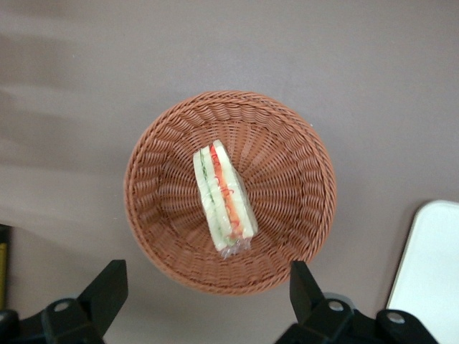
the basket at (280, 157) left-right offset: 9 centimeters right.
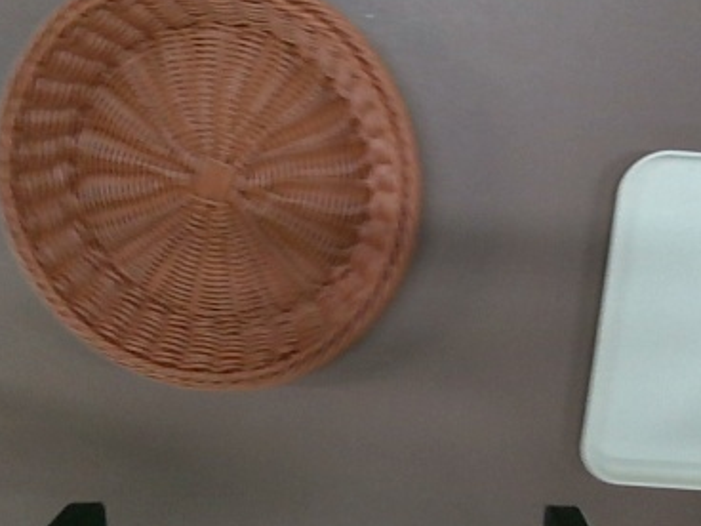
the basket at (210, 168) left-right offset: 11 centimeters left.
